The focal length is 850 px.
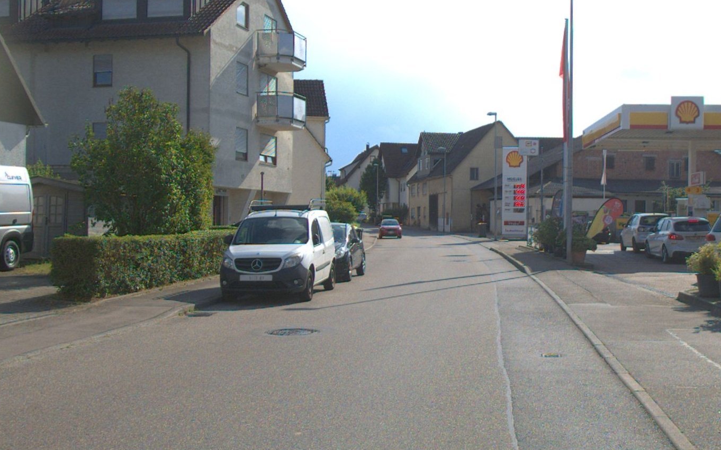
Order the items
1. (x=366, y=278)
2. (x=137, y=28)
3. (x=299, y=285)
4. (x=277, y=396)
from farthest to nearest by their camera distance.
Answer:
(x=137, y=28) → (x=366, y=278) → (x=299, y=285) → (x=277, y=396)

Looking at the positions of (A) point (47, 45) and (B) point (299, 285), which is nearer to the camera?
(B) point (299, 285)

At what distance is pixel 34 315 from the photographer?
538 inches

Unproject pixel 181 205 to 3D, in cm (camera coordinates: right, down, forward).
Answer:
(-441, -45, 2143)

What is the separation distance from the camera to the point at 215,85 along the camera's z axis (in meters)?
36.1

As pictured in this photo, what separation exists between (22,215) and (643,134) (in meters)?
23.5

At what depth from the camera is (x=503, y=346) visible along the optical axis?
34.9ft

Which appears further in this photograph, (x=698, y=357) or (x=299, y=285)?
(x=299, y=285)

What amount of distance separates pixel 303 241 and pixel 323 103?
38.5 metres

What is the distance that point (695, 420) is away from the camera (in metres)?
6.43

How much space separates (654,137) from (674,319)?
23963 mm

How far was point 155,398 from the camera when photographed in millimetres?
7539

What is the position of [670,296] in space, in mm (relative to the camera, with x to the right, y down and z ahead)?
(6195, 1363, 16742)

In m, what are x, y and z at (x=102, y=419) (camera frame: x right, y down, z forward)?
(-1.98, 1.43, 6.76)

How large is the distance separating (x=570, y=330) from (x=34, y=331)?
7411 mm

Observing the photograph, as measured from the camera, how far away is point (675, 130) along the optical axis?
1222 inches

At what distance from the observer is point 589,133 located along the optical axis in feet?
125

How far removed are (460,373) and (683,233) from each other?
2229cm

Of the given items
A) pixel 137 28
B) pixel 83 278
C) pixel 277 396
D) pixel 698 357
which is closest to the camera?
pixel 277 396

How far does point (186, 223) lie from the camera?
21757 millimetres

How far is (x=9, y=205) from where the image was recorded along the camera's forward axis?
21.5 metres

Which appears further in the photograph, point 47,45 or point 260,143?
point 260,143

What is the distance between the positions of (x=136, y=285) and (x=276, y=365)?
8406 mm
